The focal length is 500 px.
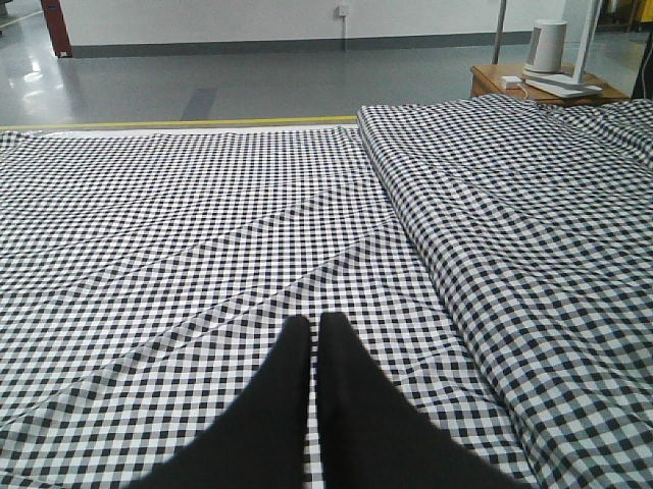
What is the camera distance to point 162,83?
394.5cm

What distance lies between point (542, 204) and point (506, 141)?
0.968 ft

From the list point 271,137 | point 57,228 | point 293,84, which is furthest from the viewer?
point 293,84

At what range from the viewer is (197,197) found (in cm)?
113.4

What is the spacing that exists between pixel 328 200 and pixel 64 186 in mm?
634

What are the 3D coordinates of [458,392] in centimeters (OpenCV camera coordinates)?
(18.1, 21.2, 63.9)

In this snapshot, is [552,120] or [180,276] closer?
[180,276]

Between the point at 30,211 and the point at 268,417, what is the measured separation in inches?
47.35

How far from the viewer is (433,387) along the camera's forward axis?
0.649 meters

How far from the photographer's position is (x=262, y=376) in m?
0.087

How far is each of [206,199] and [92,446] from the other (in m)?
0.627

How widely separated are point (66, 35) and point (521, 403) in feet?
16.847

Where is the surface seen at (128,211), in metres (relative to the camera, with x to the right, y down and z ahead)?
(-0.403, -0.028, 1.088)

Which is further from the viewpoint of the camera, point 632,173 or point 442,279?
point 632,173

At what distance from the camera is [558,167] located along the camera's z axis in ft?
3.308

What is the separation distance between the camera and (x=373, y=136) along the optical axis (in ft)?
4.135

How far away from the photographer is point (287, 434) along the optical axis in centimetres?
7.0

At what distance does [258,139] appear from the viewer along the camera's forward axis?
1.443 metres

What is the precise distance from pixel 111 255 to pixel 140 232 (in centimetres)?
8.5

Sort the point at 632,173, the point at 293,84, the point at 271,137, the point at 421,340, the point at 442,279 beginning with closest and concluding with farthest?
the point at 421,340 < the point at 442,279 < the point at 632,173 < the point at 271,137 < the point at 293,84

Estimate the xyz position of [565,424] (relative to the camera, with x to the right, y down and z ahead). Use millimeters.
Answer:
(253, 203, 514)

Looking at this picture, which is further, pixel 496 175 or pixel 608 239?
pixel 496 175

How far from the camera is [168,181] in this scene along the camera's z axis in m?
1.210
